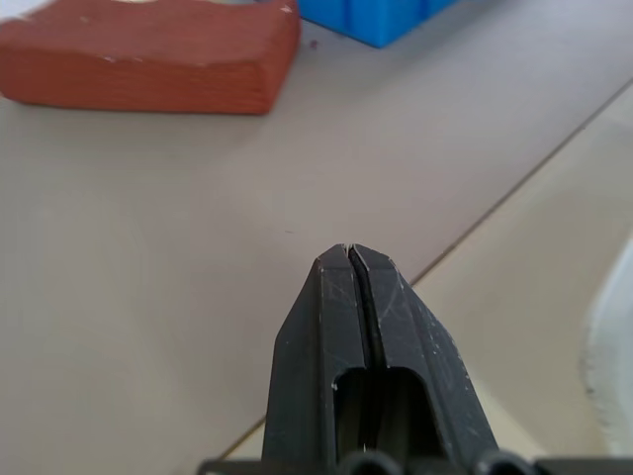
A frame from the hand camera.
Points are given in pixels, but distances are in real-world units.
How much is the distance from pixel column 339, row 20 to pixel column 387, row 437? Round it. Answer: About 14 inches.
Which one is closer up, pixel column 227, row 26 or pixel column 396, row 310? Answer: Pixel column 396, row 310.
Estimate the depth separation of pixel column 339, row 20 relative to pixel column 577, row 130. Round it. Answer: About 3 inches.
Need to know if pixel column 387, row 437 is further from the camera than pixel column 221, row 67. Answer: No.
depth of pixel column 610, row 111
Round it. Answer: About 10 inches.
Length of the straight line joining pixel column 577, row 130 and pixel column 221, row 67? Round it. Answer: About 9 inches.
